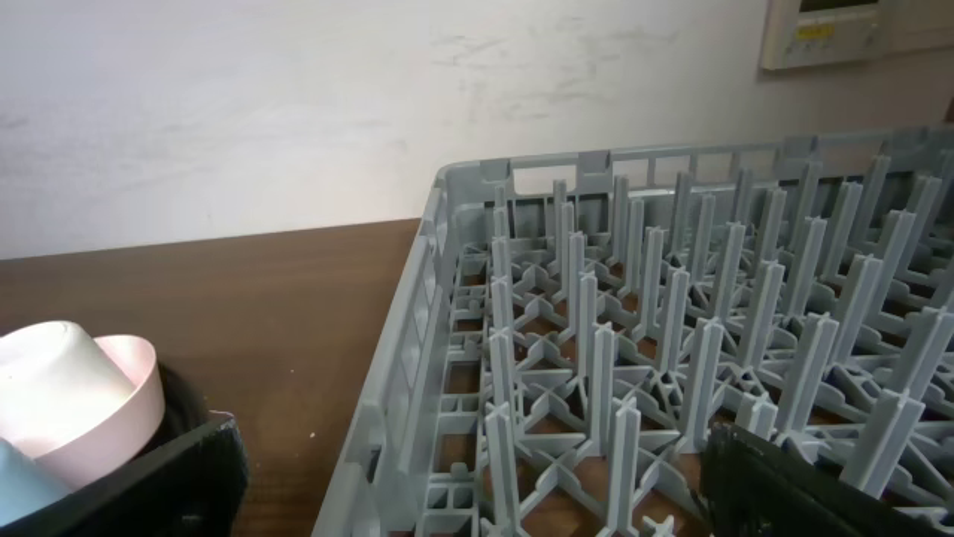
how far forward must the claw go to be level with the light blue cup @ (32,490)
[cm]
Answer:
9.0 cm
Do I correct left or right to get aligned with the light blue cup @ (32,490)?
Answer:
Left
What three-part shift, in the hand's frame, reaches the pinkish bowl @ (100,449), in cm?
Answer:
Left: 23.1 cm, then down: 15.5 cm, then forward: 14.9 cm
